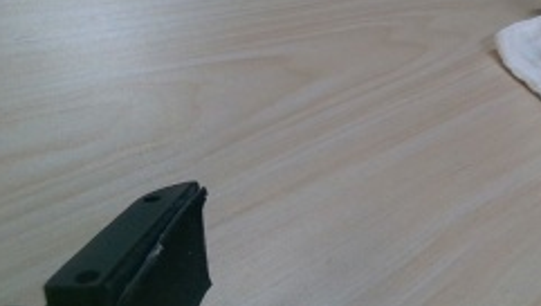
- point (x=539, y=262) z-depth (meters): 0.178
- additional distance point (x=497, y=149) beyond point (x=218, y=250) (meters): 0.060
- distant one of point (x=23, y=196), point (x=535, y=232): point (x=535, y=232)
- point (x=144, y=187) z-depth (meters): 0.172
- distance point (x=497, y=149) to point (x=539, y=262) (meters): 0.062
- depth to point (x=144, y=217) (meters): 0.084
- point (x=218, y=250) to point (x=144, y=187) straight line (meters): 0.034
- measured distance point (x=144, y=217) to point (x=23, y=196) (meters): 0.095
